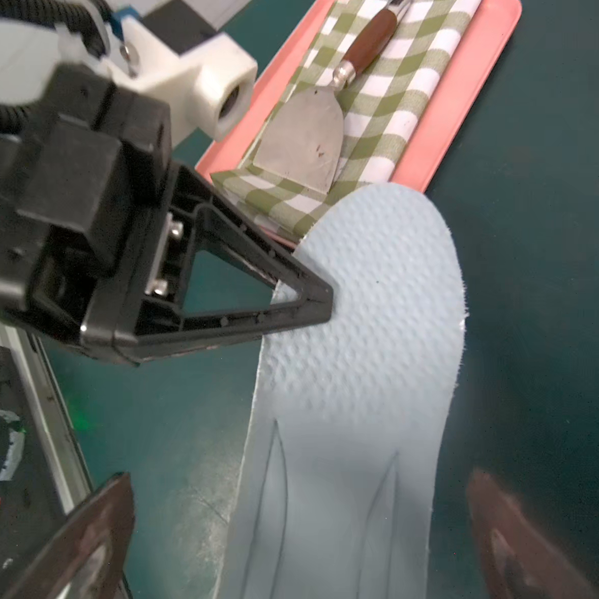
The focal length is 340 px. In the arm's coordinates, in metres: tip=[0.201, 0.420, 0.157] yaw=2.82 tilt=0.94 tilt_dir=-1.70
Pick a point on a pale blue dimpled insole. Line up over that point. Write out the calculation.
Pale blue dimpled insole: at (321, 433)
Where the gripper would land: (349, 488)
Offset right in the picture ≈ 0.003 m
Offset up in the picture ≈ 0.019 m
Picture right, in the arm's axes = (cos(yaw), sin(yaw)) = (cos(2.82), sin(2.82)) = (-0.949, 0.316)
Picture up, in the arm's axes = (-sin(yaw), cos(yaw)) = (-0.316, -0.949)
Move = offset right · picture right + offset up · picture up = 0.003 · (-0.949, 0.316) + 0.019 · (-0.316, -0.949) = (-0.009, -0.017) m
Goal = tip + move = (0.201, 0.420) + (-0.009, -0.017) = (0.192, 0.403) m
Distance to move = √((-0.009)² + (-0.017)²) = 0.019 m
Lined up to begin with (within 0.02 m)? 0.019 < 0.02, so yes
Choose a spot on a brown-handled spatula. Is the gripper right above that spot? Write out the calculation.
Brown-handled spatula: at (300, 145)
Where the gripper would land: (349, 488)
Offset right in the picture ≈ -0.023 m
Offset up in the picture ≈ 0.263 m
Picture right, in the arm's axes = (cos(yaw), sin(yaw)) = (cos(2.82), sin(2.82)) = (-0.949, 0.316)
Picture up, in the arm's axes = (-sin(yaw), cos(yaw)) = (-0.316, -0.949)
Move = offset right · picture right + offset up · picture up = -0.023 · (-0.949, 0.316) + 0.263 · (-0.316, -0.949) = (-0.061, -0.257) m
Goal = tip + move = (0.201, 0.420) + (-0.061, -0.257) = (0.140, 0.163) m
Distance to move = √((-0.061)² + (-0.257)²) = 0.264 m
Lined up (within 0.02 m)? 0.264 ≥ 0.02, so no
